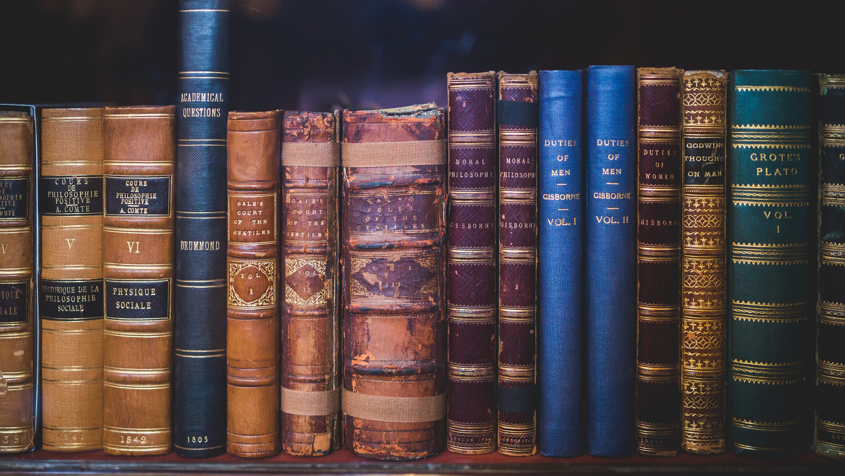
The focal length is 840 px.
i need the depth for the spot at (492,391)
(in centimeters)
50.0 cm

How far off is the cracked leather spine @ (473,264) from whoever took this picture (centimeters)?
49.2 cm

Where along the depth axis is the antique book @ (611,259), counting from the camera (centimeters)?
48.6 cm

